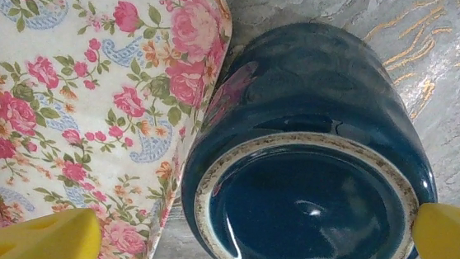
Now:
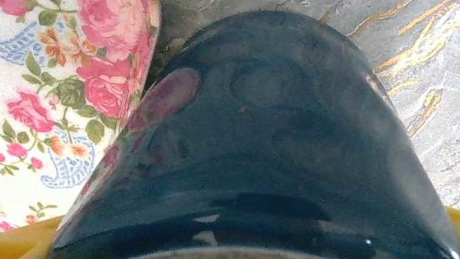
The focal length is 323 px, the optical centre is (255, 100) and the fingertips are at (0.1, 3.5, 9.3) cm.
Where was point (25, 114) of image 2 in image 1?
[125, 103]
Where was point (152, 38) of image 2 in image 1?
[225, 44]
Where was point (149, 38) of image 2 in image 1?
[223, 44]
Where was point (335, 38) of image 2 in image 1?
[353, 40]
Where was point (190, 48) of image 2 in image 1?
[251, 49]
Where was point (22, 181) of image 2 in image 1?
[116, 157]
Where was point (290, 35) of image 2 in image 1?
[321, 37]
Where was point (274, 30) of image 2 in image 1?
[309, 35]
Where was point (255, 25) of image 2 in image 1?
[296, 32]
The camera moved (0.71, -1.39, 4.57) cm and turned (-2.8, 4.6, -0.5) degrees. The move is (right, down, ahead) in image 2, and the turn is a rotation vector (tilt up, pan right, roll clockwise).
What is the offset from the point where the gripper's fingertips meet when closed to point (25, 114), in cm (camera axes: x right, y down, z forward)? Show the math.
Match in image 1: (125, 103)
Lens distortion: small
Without the rotation = (125, 103) rotated by (2.8, -4.6, 0.5) degrees = (94, 86)
Shift in x = 94 - 25 = 69 px
Pixels from centre = 94 - 255 = -161 px
Depth = (focal length * move right - pixels from centre * move ahead) / shift = (323 * 0.71 - (-161) * 4.57) / 69 = (229.33 - (-735.77)) / 69 = 965.1 / 69 = 14.0 cm
Right of the camera = (x - centre x) * depth / focal length = (25 - 255) * 14.0 / 323 = -10.0 cm
Down from the camera = (y - centre y) * depth / focal length = (114 - 100) * 14.0 / 323 = 0.6 cm
From the fingertips = (right, down, depth) - fingertips = (-10.0, 0.6, 14.0) - (0.1, 3.5, 9.3) = (-10.1, -2.9, 4.7) cm
If I closed now, would that point be between the fingertips? no
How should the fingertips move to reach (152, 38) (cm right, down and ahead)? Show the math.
Match in image 1: (225, 44)
Lens distortion: small
Without the rotation = (225, 44) rotated by (2.8, -4.6, 0.5) degrees = (199, 27)
Shift in x = 199 - 152 = 47 px
Pixels from centre = 199 - 255 = -56 px
Depth = (focal length * move right - pixels from centre * move ahead) / shift = (323 * 0.71 - (-56) * 4.57) / 47 = (229.33 - (-255.92)) / 47 = 485.25 / 47 = 10.3 cm
Right of the camera = (x - centre x) * depth / focal length = (152 - 255) * 10.3 / 323 = -3.3 cm
Down from the camera = (y - centre y) * depth / focal length = (38 - 100) * 10.3 / 323 = -2.0 cm
From the fingertips = (right, down, depth) - fingertips = (-3.3, -2.0, 10.3) - (0.1, 3.5, 9.3) = (-3.4, -5.5, 1.0) cm
If I closed now, would that point be between the fingertips? no
